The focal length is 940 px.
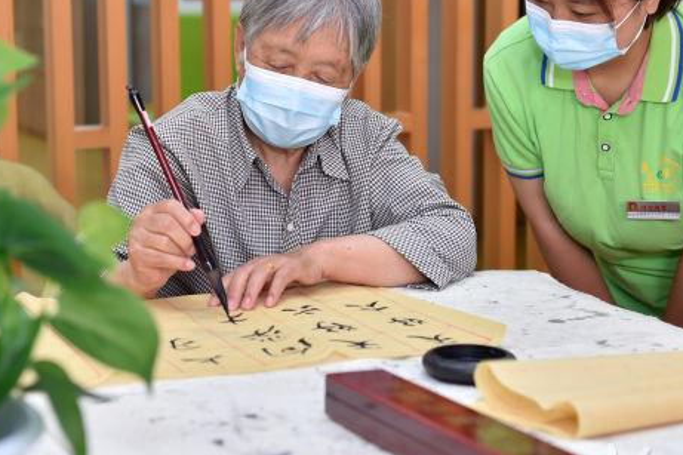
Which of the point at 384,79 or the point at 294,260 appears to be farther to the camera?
the point at 384,79

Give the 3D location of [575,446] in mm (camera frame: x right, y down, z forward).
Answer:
(205, 193, 860)

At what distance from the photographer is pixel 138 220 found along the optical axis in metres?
1.36

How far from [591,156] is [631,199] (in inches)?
4.0

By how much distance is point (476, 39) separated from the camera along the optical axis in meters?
4.34

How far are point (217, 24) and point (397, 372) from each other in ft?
4.22

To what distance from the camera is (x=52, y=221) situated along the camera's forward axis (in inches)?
19.7

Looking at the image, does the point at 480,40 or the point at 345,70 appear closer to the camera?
the point at 345,70

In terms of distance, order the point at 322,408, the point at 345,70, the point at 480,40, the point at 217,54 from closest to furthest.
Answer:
the point at 322,408 → the point at 345,70 → the point at 217,54 → the point at 480,40

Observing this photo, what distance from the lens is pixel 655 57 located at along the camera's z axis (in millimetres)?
1643

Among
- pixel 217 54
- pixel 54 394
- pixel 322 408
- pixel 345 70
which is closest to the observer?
pixel 54 394

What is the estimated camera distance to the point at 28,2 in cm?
872

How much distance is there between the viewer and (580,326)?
1256 millimetres

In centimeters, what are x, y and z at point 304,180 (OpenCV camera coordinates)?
(-7, -9, 168)

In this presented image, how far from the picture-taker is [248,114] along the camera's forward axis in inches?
62.9

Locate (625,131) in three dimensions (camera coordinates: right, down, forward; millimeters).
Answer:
(494, -169, 1671)

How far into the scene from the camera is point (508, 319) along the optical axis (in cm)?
129

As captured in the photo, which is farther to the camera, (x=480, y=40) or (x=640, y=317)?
(x=480, y=40)

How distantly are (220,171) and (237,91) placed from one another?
0.47ft

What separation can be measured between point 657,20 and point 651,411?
97 centimetres

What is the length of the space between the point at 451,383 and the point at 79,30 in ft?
24.5

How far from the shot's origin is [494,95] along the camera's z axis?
1774mm

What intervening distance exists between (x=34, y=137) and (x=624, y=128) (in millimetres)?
7276
